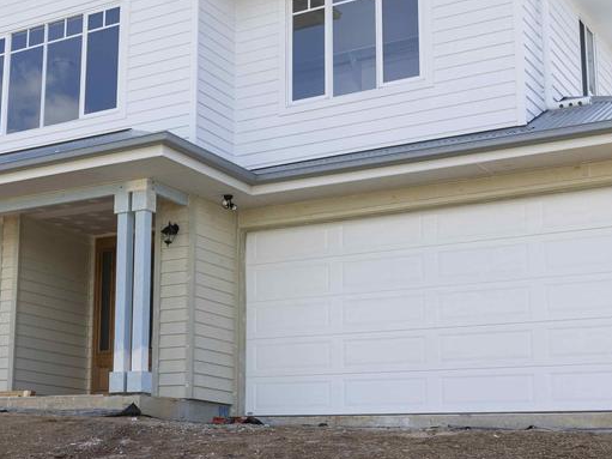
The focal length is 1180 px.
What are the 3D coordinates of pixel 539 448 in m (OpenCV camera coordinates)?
(1.76, 1.67, 9.30)

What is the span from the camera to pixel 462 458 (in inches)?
355

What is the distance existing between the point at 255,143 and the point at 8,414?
459 centimetres

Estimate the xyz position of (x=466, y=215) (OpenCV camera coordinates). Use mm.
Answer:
(1715, -157, 13048)

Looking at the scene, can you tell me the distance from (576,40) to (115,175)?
629cm

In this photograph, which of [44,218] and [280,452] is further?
[44,218]

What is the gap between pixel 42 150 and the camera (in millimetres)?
15017

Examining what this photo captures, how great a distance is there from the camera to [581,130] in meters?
11.9

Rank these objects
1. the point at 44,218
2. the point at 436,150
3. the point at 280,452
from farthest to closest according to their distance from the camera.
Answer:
the point at 44,218
the point at 436,150
the point at 280,452

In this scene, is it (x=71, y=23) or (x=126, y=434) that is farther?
(x=71, y=23)

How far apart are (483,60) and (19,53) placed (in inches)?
252

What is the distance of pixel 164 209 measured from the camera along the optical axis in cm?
1391

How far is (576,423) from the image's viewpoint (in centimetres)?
1201

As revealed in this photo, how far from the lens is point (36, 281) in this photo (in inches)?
591

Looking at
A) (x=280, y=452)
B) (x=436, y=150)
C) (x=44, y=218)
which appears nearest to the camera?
(x=280, y=452)

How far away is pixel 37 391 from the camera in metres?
14.8

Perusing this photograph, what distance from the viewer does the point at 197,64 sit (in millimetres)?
14324

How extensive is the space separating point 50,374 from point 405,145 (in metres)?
5.44

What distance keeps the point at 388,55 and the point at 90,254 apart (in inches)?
196

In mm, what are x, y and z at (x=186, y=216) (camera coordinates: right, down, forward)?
(-1399, -154, 13742)

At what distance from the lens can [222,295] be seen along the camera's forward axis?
45.8 ft

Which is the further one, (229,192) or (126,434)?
(229,192)

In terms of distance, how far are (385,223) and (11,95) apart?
571cm
